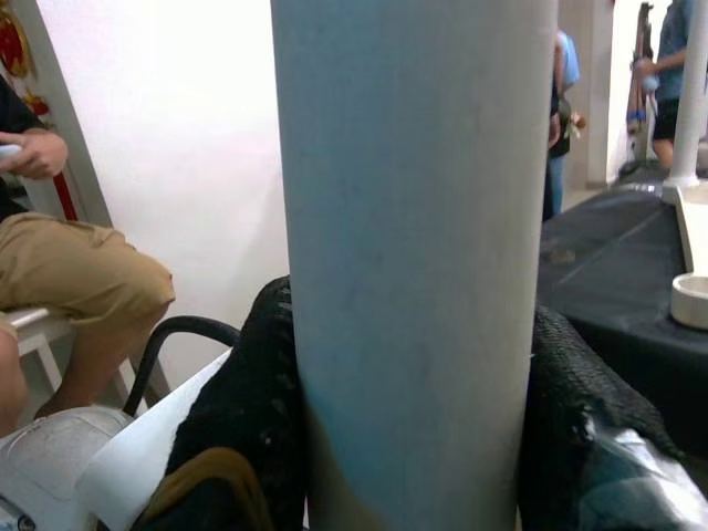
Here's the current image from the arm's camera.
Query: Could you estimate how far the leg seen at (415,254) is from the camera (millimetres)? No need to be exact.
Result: 53 millimetres
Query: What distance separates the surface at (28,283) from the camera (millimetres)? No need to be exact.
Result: 901 millimetres
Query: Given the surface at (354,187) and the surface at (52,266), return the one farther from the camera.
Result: the surface at (52,266)
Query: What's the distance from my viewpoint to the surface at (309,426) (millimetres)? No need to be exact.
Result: 64 millimetres
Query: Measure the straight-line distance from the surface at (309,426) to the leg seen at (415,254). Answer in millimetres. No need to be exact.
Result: 30 millimetres
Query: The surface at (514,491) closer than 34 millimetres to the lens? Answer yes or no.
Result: no
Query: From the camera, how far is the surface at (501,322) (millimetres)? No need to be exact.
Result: 56 millimetres
